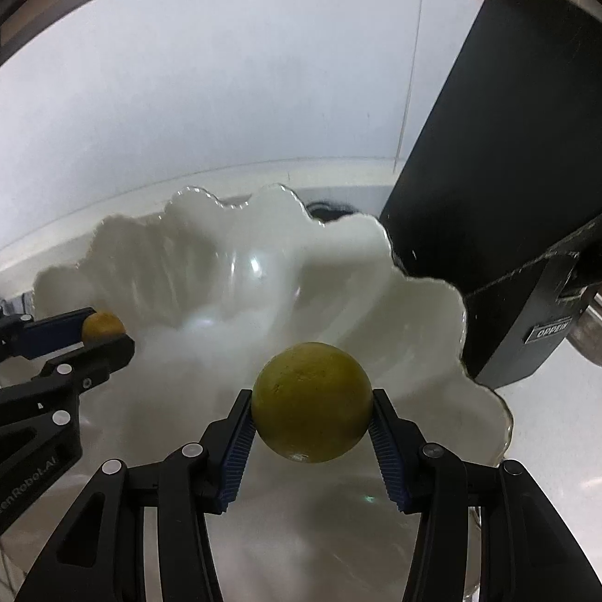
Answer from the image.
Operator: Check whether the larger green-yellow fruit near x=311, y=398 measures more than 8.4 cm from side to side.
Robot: No
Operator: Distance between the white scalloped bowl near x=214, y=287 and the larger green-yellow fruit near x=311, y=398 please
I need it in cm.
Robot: 12.6
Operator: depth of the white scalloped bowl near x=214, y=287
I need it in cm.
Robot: 18.8
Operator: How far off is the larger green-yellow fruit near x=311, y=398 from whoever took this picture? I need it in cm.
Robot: 9.2
